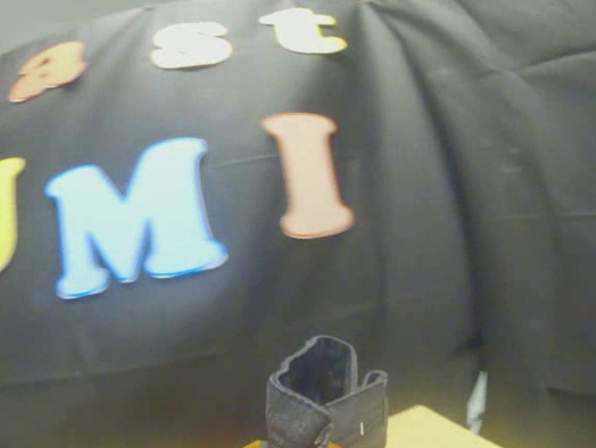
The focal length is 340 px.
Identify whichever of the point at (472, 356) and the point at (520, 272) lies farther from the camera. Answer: The point at (472, 356)
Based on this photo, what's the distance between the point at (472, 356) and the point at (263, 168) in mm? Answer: 737 millimeters
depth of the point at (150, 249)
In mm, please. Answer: 586 millimeters
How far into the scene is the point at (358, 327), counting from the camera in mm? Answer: 678 millimeters
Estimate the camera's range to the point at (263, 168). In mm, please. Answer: 707 millimeters
